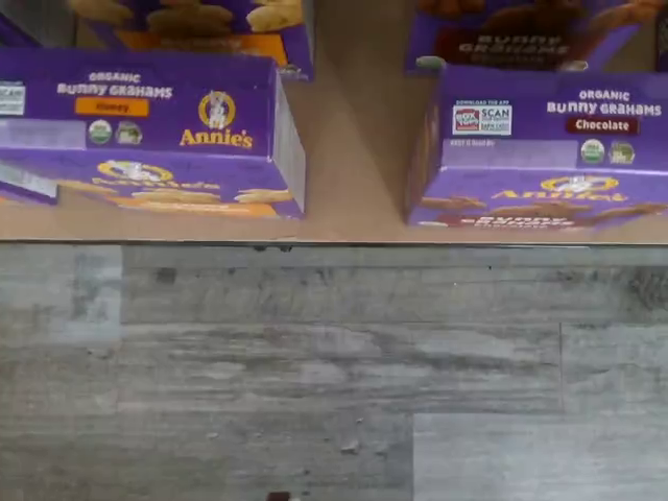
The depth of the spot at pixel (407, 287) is five hundred thirty-five millimetres.
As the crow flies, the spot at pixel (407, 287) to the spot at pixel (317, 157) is one hundred forty millimetres.
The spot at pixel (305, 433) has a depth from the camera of five hundred twenty-seven millimetres.
